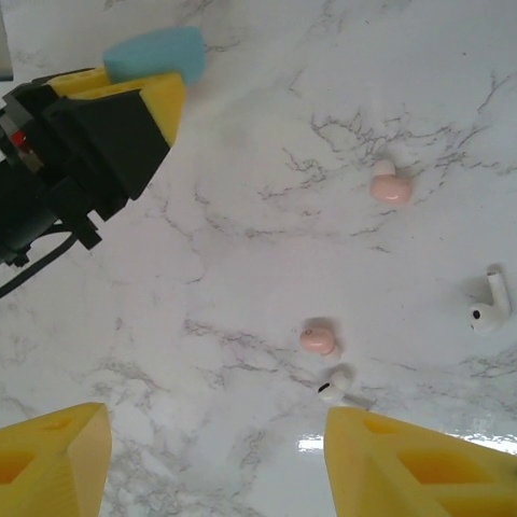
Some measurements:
1. In pixel coordinates with the origin at the top-left and y increasing downward, which has the smaller y value: the whitish earbud seen at (487, 318) or the pinkish earbud seen at (391, 189)?
the pinkish earbud
2. Starting a slow upward pan at the bottom of the picture, which would a viewer see before the other: the pinkish earbud seen at (391, 189) or the whitish earbud seen at (487, 318)?
the whitish earbud
3. If a tracker's offset is estimated x minus true x (rightward positive), and it put the estimate on the whitish earbud seen at (487, 318) when the truth was the pinkish earbud seen at (391, 189), is the offset negative or positive?
positive
4. What sign is the pinkish earbud seen at (391, 189)'s horizontal offset from centre if rightward counts as positive, negative or positive?
positive
5. In a right-to-left scan of the image, is the whitish earbud seen at (487, 318) met before or after the midpoint?
before
